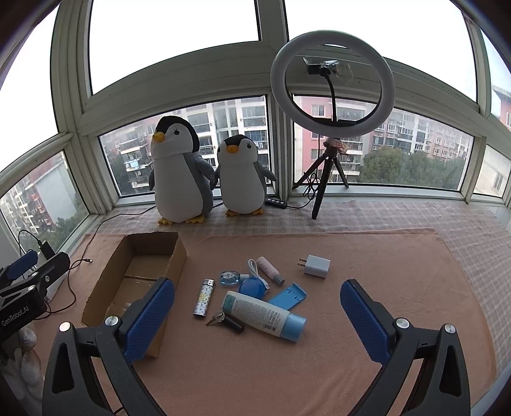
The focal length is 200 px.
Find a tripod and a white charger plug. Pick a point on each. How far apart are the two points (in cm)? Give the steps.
Tripod: at (330, 152), depth ≈ 45.3 cm
White charger plug: at (316, 266), depth ≈ 36.1 cm
Gap across the image ≈ 26.9 cm
Depth gap = 45.3 - 36.1 = 9.2 cm
Straight-line distance = sqrt(gap across the image^2 + depth gap^2) = sqrt(26.9^2 + 9.2^2) = 28.4 cm
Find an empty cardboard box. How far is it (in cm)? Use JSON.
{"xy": [179, 253], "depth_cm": 39.2}
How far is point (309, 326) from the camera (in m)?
0.287
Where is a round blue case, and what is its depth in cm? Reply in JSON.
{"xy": [252, 288], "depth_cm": 33.3}
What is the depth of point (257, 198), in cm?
52.2
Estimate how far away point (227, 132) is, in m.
0.532
